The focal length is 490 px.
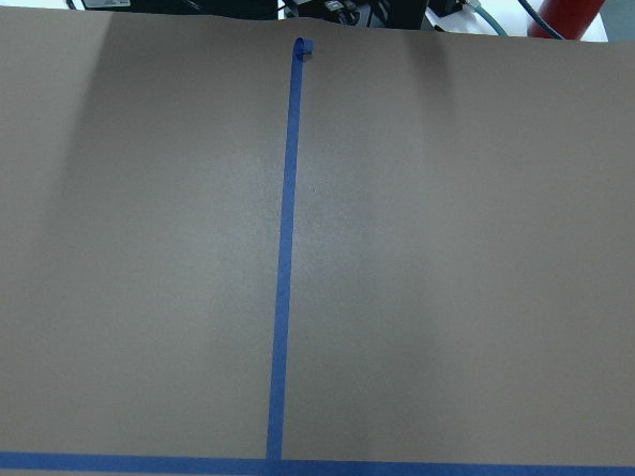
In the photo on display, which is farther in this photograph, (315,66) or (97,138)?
(315,66)

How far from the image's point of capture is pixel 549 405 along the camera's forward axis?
1.133 feet

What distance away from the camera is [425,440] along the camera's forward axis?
331 mm

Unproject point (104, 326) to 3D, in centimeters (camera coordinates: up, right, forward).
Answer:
(-6.3, -15.2, 35.3)

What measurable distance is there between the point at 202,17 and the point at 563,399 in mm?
459

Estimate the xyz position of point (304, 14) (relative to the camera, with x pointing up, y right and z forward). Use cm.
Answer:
(25.7, -1.5, 57.1)

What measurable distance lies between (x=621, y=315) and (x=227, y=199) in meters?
0.320

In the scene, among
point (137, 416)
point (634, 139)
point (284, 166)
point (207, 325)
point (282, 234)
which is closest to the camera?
point (137, 416)

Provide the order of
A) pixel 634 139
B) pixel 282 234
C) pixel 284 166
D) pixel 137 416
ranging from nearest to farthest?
1. pixel 137 416
2. pixel 282 234
3. pixel 284 166
4. pixel 634 139

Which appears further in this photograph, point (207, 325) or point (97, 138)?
point (97, 138)

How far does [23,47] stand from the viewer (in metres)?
0.460

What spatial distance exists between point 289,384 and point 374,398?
0.194 ft

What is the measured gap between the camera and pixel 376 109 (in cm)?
45.0

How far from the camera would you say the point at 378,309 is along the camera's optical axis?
36.9 cm

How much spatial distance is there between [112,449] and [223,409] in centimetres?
7.3

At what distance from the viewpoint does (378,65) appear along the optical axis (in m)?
0.473

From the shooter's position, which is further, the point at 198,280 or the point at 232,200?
the point at 232,200

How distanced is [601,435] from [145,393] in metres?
0.314

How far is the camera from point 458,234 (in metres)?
0.400

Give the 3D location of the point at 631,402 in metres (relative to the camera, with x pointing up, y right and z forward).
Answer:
(-0.117, 0.223, 0.349)

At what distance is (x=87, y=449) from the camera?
0.318m

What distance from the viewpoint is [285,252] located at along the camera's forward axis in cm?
38.5

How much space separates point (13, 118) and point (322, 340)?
1.069 feet
